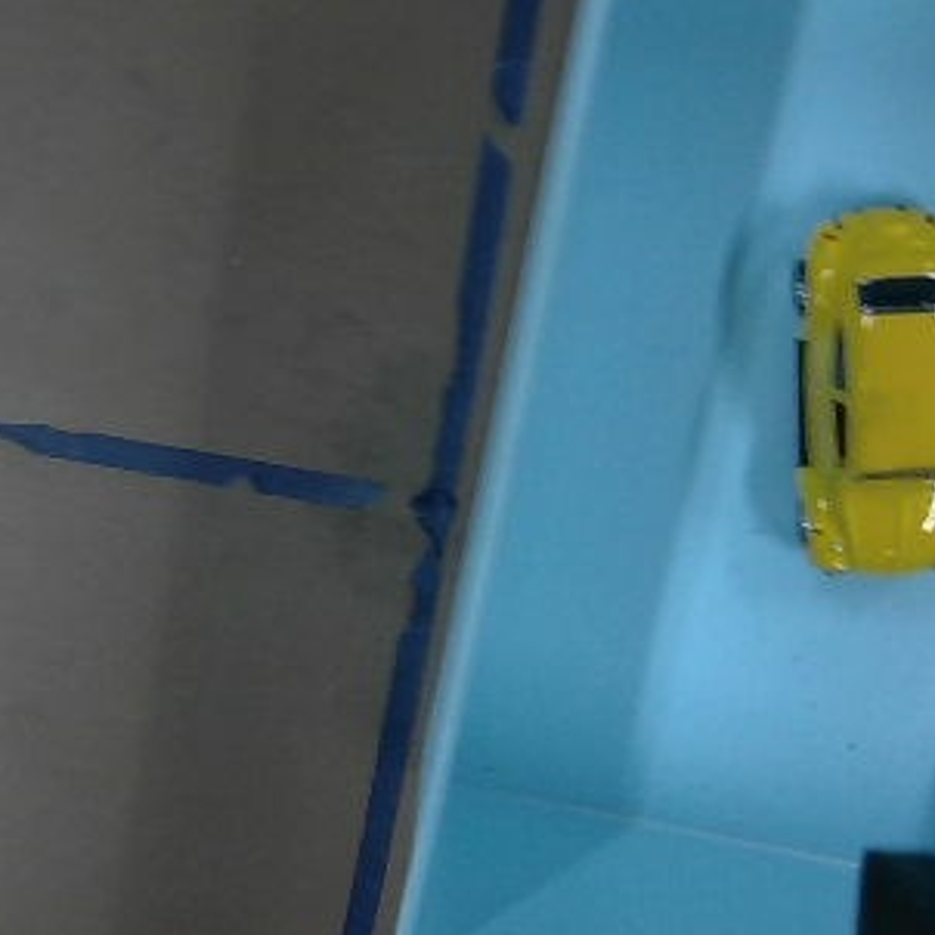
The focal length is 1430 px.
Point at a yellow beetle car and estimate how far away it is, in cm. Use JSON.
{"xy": [887, 283], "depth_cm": 38.4}
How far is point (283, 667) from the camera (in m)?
0.45
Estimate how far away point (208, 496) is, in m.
0.44
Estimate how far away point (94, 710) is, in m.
0.46
